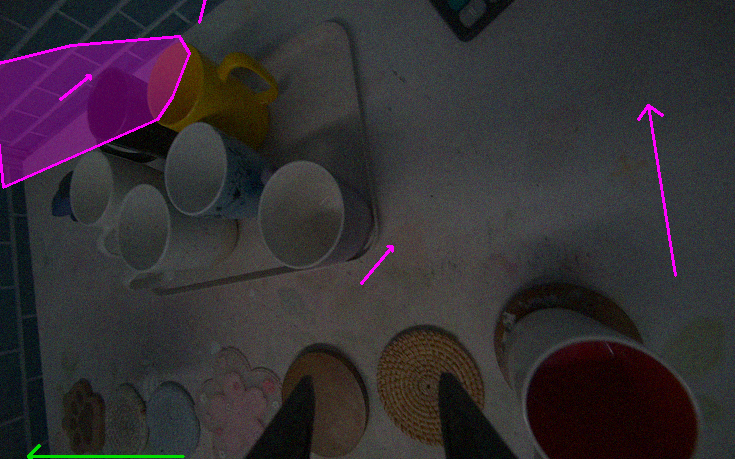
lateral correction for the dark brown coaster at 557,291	Right by 16.2 cm
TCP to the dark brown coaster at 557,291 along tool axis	12.0 cm
